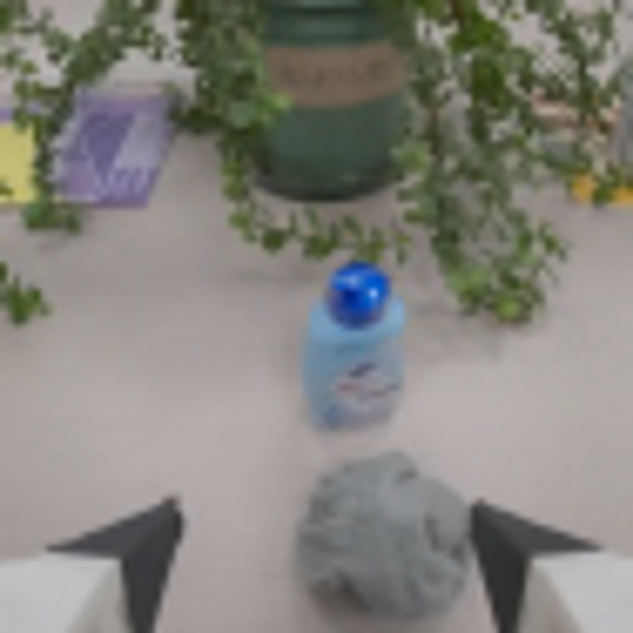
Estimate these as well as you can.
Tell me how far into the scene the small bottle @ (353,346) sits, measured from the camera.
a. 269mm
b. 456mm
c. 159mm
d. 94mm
a
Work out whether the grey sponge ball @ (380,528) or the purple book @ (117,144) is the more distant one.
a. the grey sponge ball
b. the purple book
b
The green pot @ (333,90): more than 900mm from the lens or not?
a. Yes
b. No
b
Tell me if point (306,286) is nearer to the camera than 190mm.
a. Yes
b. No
b
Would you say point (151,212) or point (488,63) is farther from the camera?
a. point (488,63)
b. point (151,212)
b
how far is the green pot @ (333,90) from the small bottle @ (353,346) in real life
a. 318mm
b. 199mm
b
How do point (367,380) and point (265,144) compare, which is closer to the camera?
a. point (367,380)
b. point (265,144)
a
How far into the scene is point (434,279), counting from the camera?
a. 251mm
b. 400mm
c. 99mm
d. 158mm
b
